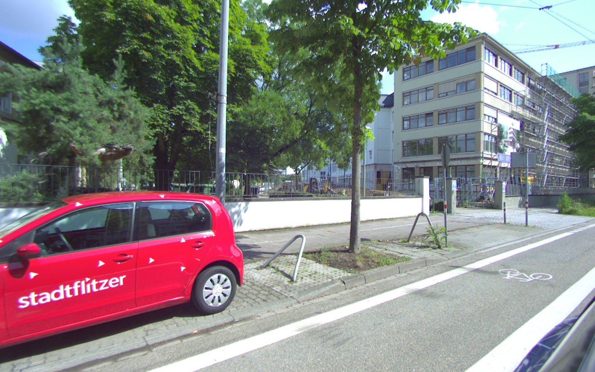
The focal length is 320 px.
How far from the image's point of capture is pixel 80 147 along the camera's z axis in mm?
8534

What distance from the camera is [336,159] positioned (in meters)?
26.6

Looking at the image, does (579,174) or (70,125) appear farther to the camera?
(579,174)

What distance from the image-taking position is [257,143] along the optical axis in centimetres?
1898

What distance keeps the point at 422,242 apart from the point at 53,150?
459 inches

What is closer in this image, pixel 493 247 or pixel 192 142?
pixel 493 247

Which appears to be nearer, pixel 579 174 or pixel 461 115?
pixel 461 115

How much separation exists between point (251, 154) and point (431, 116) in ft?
137

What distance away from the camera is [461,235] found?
10384mm

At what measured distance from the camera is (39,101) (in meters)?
9.63

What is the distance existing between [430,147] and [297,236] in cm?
5461

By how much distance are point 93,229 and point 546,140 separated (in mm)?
72865

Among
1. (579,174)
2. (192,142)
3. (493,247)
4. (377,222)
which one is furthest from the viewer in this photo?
(579,174)

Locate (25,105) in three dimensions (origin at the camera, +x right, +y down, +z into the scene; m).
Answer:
(-8.28, -2.36, 9.56)

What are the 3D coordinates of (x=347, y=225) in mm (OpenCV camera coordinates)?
(1828, 1381, 11834)

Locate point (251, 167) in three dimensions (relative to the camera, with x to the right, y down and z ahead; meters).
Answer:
(-2.63, -1.03, 18.38)

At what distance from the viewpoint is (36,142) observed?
12.4 m

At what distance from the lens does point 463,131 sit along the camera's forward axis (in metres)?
44.6

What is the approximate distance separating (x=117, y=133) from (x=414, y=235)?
1110 cm

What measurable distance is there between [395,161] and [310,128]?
35.8m

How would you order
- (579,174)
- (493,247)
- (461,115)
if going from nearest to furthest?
(493,247), (461,115), (579,174)

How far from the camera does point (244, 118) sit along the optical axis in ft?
54.4

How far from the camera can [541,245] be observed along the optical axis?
28.8ft
